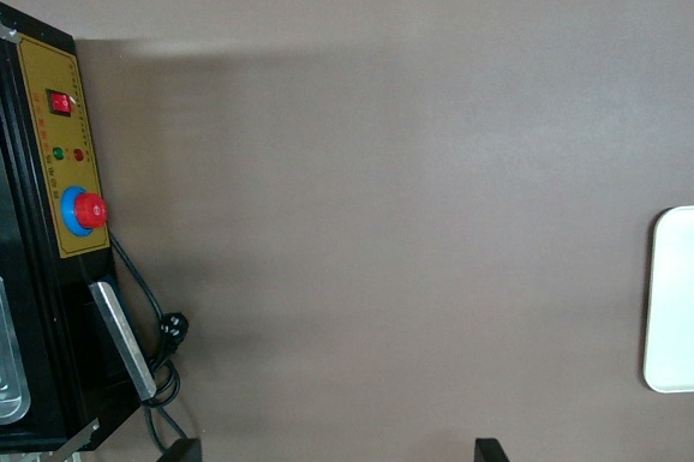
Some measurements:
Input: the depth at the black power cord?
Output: 59.3 cm.
